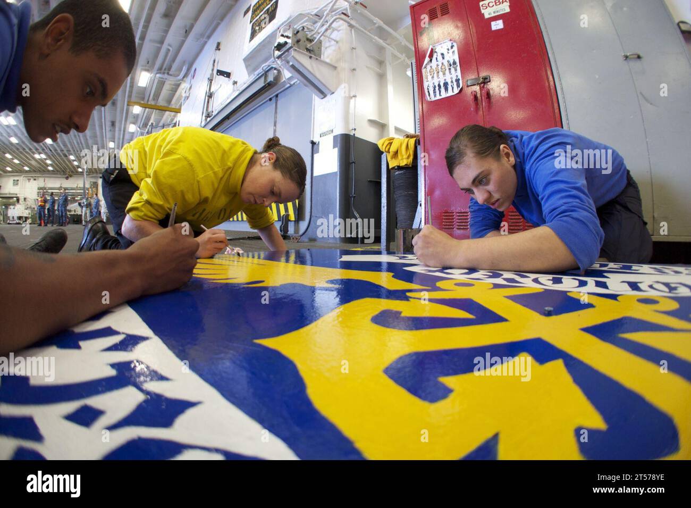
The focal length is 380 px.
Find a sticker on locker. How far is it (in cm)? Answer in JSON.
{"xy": [441, 71], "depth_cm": 260.6}
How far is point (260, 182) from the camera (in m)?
1.547
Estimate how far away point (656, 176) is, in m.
2.061
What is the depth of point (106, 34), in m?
1.030
